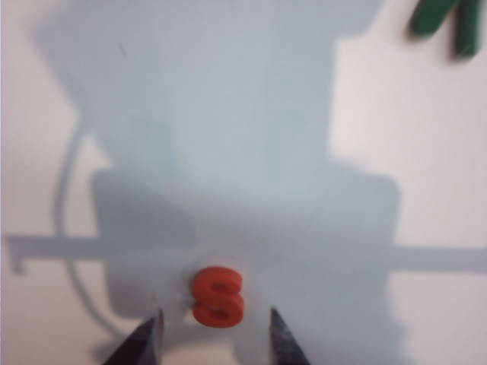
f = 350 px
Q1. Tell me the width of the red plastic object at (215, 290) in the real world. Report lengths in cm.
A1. approximately 1.7 cm

